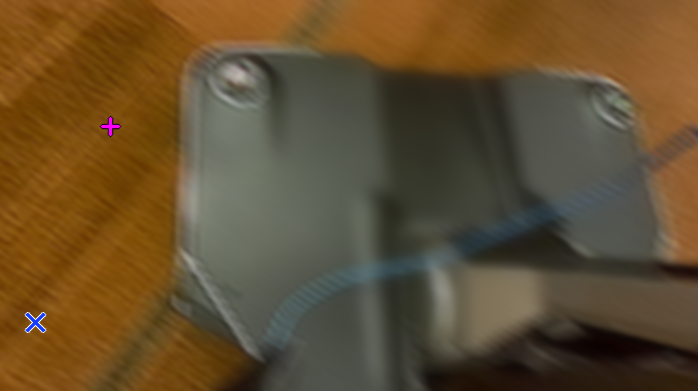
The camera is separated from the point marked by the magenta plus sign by 66.2 centimetres.
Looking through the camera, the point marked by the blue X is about 60.3 centimetres away.
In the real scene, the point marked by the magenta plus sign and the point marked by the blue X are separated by 34.0 centimetres, point to point.
